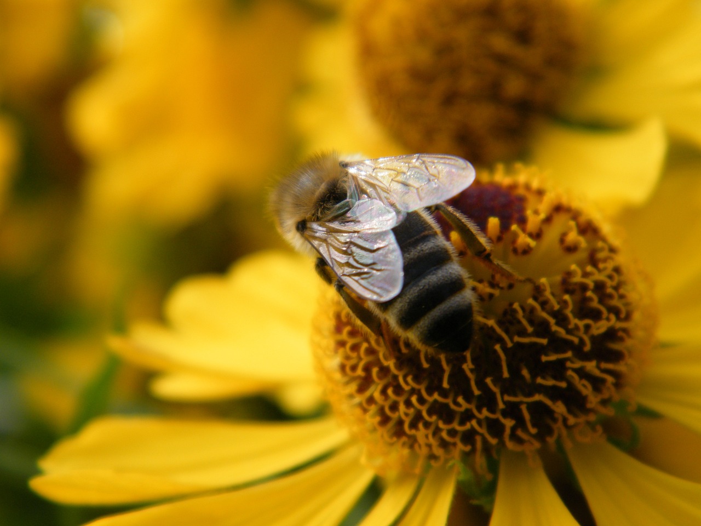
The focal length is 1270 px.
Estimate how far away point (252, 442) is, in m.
0.079
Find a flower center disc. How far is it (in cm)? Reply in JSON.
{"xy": [512, 343], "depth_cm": 6.5}
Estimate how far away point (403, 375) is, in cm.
6.8
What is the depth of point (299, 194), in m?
0.071
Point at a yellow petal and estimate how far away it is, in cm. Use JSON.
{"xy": [174, 457], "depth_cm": 7.7}
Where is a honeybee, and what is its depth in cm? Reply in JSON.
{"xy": [388, 240], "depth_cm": 6.1}
